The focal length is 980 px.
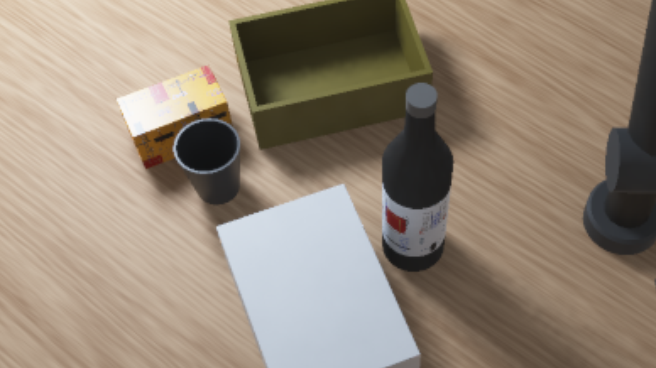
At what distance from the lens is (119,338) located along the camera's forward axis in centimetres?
115.1

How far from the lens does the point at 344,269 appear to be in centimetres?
107.4

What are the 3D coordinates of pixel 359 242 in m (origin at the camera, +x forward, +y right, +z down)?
(1.091, 0.035, 0.065)

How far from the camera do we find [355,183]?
4.096 ft

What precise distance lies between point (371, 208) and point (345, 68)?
0.222 m

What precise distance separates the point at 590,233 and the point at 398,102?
0.297 meters

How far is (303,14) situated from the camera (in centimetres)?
130.4

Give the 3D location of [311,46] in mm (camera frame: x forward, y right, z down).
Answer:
(1361, -21, -188)

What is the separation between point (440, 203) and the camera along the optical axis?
1057mm

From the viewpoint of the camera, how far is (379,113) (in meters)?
1.279

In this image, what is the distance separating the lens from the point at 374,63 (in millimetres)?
1345

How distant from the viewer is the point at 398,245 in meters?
1.133

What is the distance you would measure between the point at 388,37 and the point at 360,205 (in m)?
0.269

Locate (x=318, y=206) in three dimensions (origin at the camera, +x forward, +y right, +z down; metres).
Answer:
(1.118, -0.010, 0.026)

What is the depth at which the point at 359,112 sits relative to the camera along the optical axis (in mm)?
1265
